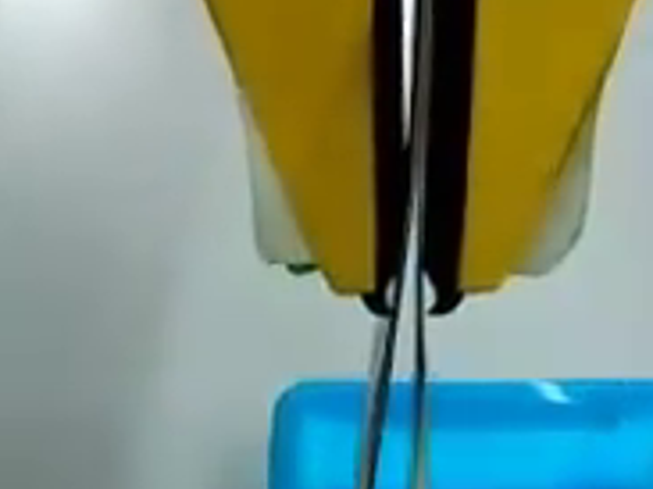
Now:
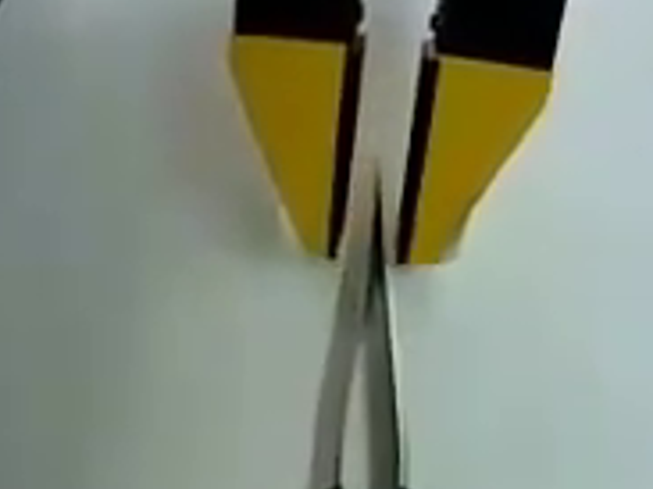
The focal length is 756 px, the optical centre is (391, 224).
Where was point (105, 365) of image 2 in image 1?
out of view
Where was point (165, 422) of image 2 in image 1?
out of view
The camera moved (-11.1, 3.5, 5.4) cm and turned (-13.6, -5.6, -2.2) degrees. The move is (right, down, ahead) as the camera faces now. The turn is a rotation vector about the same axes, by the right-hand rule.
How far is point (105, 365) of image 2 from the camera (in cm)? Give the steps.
In image 1: out of view, so can't triangulate
Estimated depth ≈ 14.1 cm
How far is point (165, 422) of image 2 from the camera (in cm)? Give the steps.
In image 1: out of view, so can't triangulate
Estimated depth ≈ 13.6 cm
